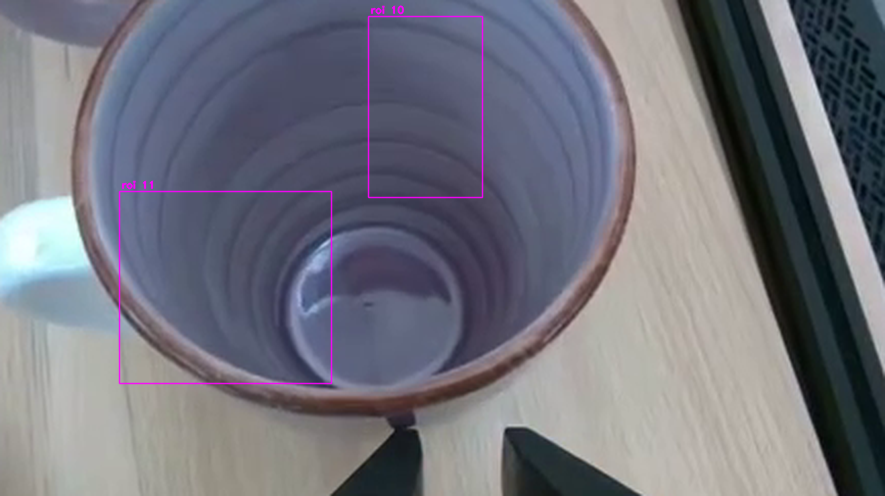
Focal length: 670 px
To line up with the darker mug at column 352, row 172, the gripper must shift left.
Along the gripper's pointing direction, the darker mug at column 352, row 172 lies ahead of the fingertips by 52mm.
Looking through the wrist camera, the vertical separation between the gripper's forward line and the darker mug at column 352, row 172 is 39mm up.
